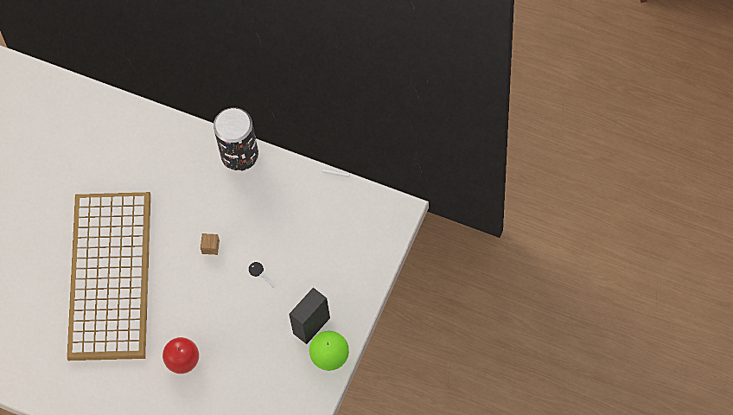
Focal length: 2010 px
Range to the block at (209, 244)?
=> 11.1 feet
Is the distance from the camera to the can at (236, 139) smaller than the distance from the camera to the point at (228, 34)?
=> Yes
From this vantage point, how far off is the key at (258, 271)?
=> 11.2 feet
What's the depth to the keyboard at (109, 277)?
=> 11.1 feet
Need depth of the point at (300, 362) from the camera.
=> 10.9 feet
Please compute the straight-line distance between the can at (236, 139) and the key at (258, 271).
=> 0.7 feet
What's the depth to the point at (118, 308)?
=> 11.1 feet
